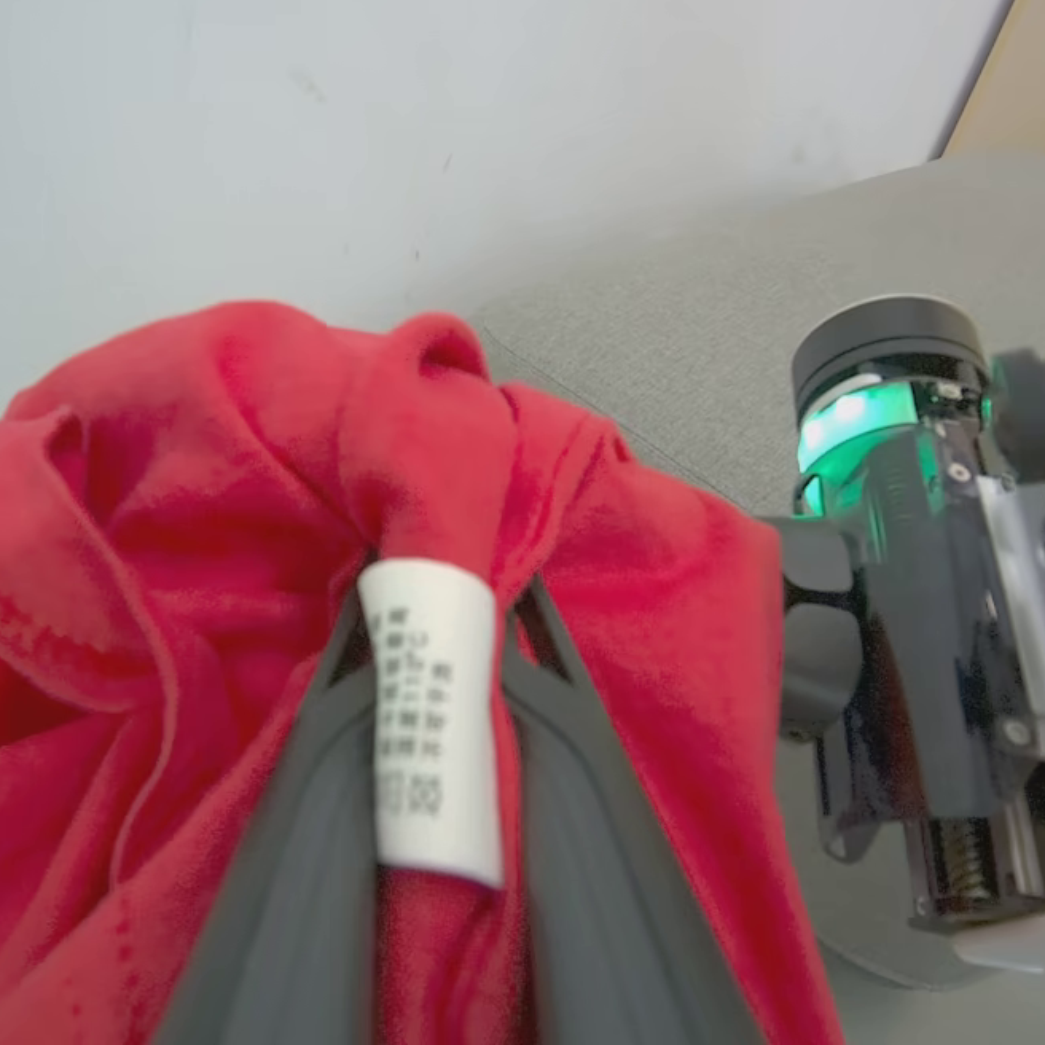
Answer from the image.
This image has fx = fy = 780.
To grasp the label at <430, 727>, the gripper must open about 1.1 cm.
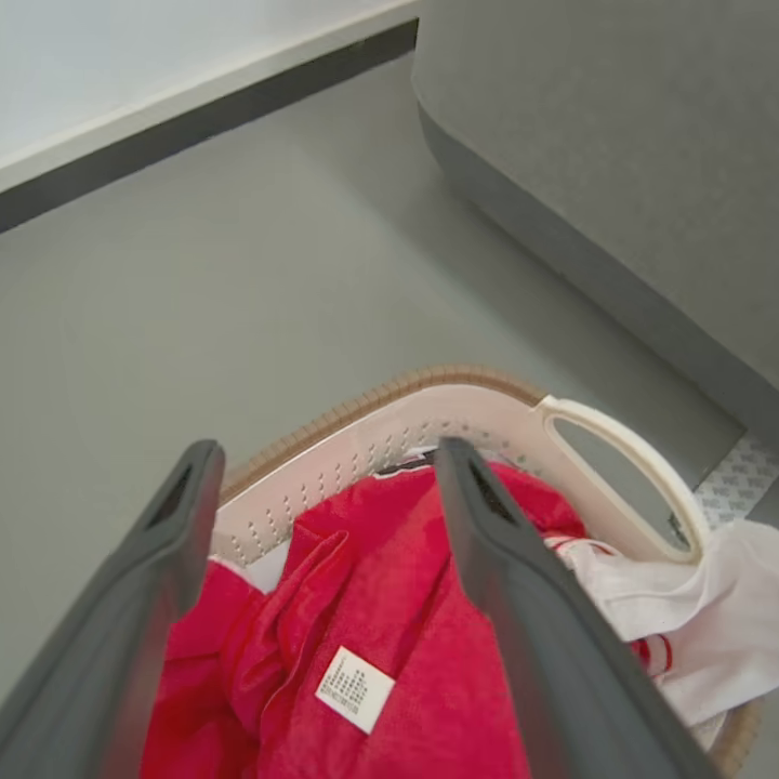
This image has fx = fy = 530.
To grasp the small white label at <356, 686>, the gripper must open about 3.2 cm.
